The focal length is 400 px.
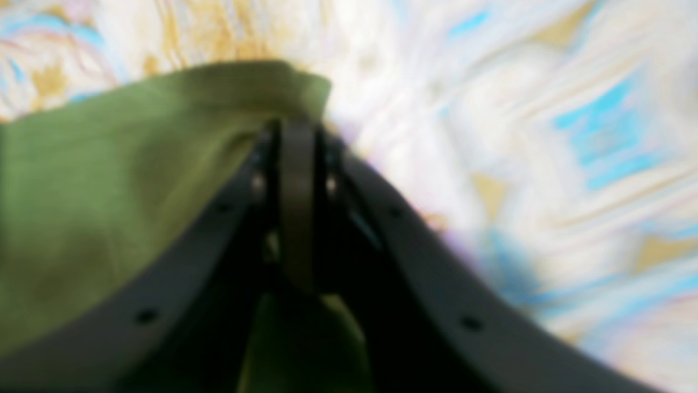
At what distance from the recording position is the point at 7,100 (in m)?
0.151

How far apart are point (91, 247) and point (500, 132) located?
15.1 cm

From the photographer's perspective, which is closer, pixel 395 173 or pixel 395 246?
pixel 395 246

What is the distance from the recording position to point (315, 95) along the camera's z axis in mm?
149

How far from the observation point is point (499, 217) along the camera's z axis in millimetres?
147

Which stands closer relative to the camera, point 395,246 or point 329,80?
point 395,246

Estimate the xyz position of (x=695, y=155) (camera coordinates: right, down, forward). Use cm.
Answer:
(11.5, -1.4, 14.7)

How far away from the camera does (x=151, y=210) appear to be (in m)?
0.136

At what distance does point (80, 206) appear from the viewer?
0.137 m

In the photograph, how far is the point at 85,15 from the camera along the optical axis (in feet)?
0.498

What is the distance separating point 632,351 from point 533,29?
114mm

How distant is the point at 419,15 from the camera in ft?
0.488

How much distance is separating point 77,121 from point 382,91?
0.381 ft

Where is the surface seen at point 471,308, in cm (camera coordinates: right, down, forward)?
(1.8, 1.7, 6.4)

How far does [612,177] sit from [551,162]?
0.020 meters

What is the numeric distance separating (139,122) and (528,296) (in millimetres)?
149

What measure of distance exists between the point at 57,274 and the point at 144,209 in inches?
1.60

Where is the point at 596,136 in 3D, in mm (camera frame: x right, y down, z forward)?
(84, -21, 147)

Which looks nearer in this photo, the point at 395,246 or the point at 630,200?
the point at 395,246

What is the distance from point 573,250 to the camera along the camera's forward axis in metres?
0.147

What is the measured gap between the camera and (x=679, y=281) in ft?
0.482
